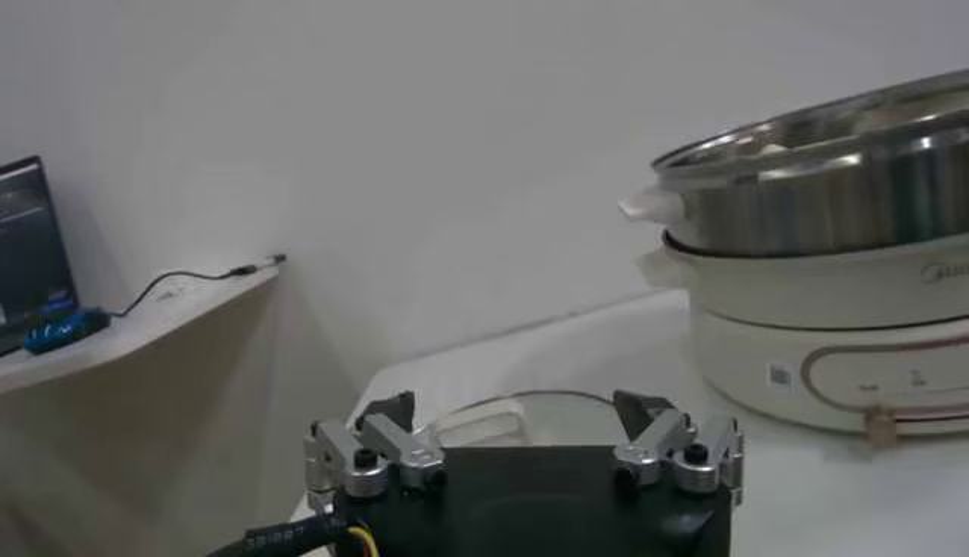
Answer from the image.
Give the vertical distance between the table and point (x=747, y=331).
8.8 centimeters
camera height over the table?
27.4 centimeters
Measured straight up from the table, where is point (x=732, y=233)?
16.8 centimeters
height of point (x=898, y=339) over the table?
8.7 centimeters
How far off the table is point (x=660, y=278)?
12.5 centimeters
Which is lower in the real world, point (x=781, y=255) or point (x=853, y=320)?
point (x=853, y=320)
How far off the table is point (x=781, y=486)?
0.0 centimeters
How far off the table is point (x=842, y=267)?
14.1 centimeters
